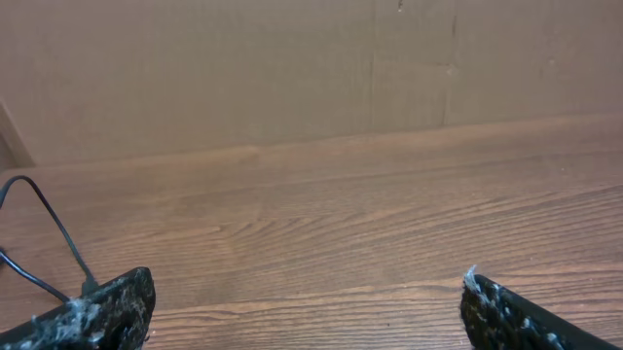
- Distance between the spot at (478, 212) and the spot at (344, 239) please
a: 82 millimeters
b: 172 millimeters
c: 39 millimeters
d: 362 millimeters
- b
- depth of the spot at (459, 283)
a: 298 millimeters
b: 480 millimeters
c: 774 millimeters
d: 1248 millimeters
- a
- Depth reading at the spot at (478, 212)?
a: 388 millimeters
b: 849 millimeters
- a
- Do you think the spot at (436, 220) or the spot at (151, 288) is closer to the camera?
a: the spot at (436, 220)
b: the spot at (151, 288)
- b
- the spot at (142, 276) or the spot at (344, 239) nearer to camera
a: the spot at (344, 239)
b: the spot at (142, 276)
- b
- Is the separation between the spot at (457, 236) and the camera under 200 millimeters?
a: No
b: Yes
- a
